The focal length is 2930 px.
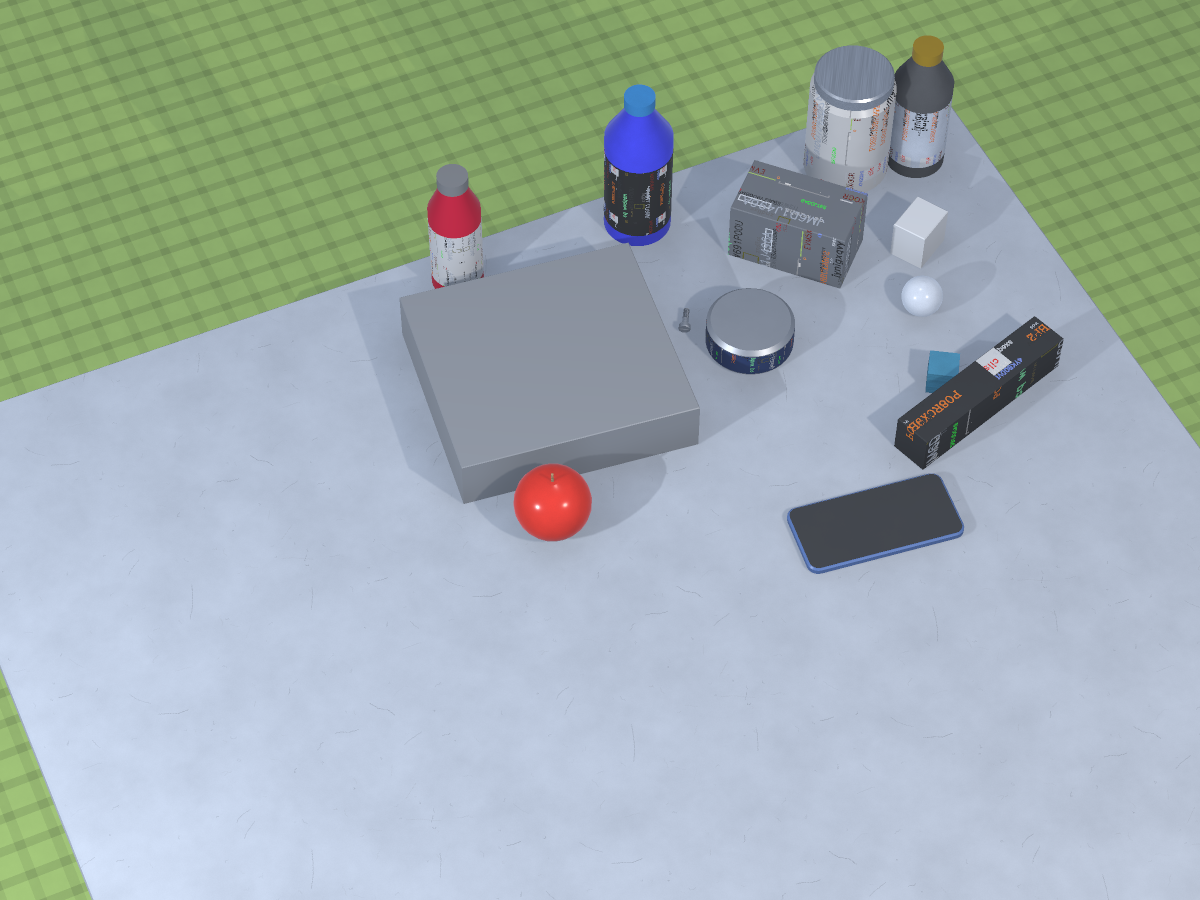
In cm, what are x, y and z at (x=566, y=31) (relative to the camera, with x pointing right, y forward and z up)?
(-4.6, 401.5, 57.4)

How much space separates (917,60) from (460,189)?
470mm

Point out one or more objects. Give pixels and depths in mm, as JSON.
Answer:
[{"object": "bottle", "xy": [921, 110], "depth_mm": 2871}]

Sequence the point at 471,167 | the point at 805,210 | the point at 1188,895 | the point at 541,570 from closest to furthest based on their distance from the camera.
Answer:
1. the point at 1188,895
2. the point at 541,570
3. the point at 805,210
4. the point at 471,167

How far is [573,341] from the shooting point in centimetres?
274.7

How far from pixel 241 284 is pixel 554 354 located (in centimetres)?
109.3

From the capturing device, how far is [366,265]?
376.0cm

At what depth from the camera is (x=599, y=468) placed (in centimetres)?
272.5

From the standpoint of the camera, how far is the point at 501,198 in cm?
383.0

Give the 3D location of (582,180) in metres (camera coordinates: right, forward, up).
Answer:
(-0.023, 3.850, 0.355)

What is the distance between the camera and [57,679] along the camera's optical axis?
2.585m

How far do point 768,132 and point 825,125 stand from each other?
104.7 cm

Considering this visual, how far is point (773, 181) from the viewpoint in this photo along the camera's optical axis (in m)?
2.851

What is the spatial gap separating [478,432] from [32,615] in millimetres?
434

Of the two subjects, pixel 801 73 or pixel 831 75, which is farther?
pixel 801 73

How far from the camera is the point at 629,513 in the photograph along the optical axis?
2696 mm

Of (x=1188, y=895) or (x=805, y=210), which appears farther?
(x=805, y=210)

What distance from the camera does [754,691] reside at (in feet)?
8.465
